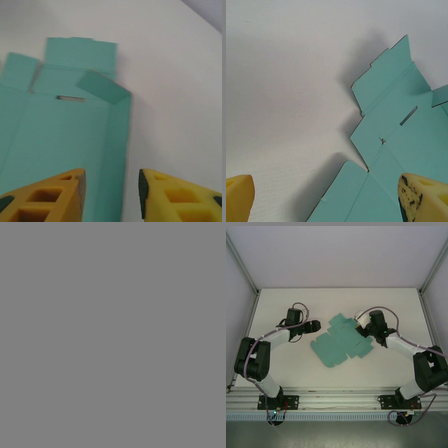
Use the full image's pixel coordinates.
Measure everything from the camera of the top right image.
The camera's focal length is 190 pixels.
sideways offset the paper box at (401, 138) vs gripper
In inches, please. 3.7in right.
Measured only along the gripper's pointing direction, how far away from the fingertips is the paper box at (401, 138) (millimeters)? 127mm.
